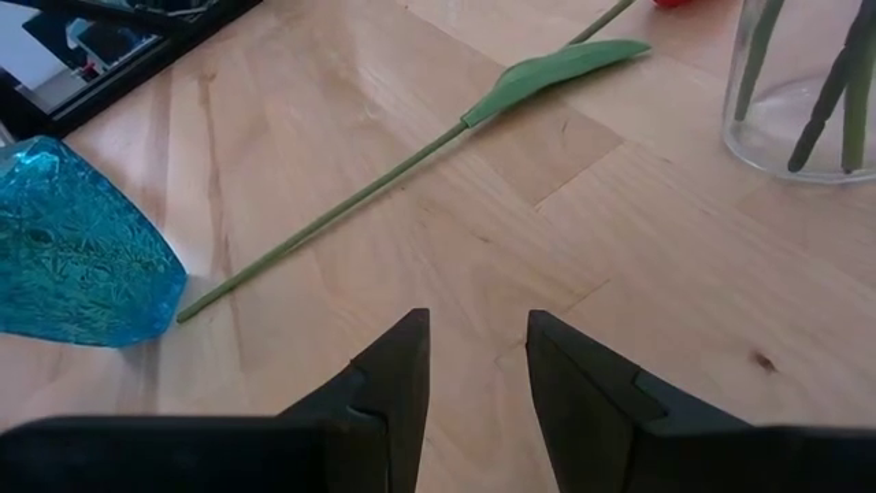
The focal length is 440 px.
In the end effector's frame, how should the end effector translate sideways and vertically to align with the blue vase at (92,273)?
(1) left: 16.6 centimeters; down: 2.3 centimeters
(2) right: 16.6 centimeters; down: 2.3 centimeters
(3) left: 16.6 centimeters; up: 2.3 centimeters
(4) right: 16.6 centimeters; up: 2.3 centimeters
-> 1
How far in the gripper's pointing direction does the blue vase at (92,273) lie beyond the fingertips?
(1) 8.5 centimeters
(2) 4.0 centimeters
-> 1
